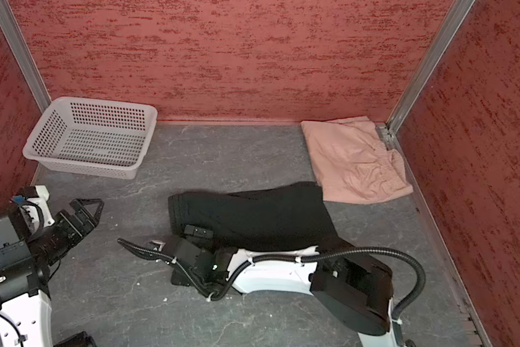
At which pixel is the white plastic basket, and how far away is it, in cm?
(105, 137), 118.8 cm
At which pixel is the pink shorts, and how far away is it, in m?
(351, 163), 1.102 m
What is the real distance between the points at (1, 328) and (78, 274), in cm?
45.7
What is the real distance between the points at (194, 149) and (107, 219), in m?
0.35
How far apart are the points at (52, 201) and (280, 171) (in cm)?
68.1
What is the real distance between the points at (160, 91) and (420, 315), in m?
0.94
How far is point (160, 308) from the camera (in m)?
0.85
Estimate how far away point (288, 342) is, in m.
0.80
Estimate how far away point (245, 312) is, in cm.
84.2
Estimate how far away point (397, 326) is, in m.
0.55
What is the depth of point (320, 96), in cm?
117.7
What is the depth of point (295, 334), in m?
0.81
